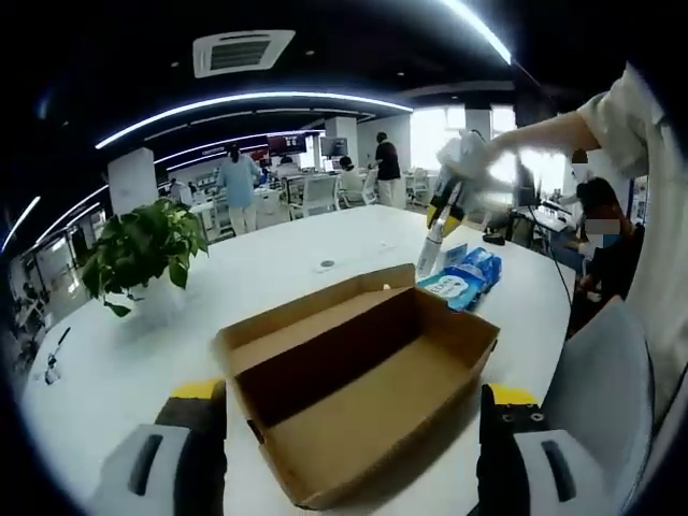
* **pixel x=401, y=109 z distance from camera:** 414.1 centimeters.
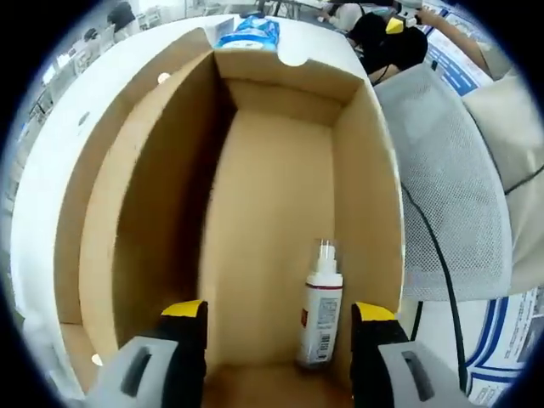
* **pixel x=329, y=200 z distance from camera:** 18.3 centimeters.
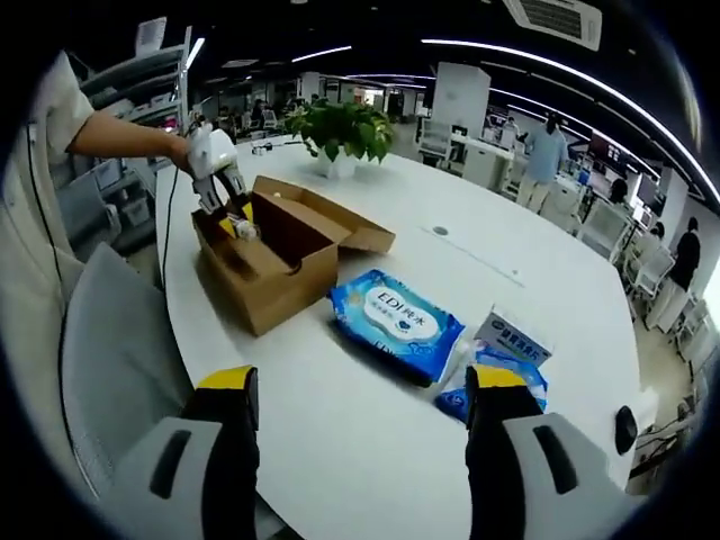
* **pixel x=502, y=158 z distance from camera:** 252.3 centimeters.
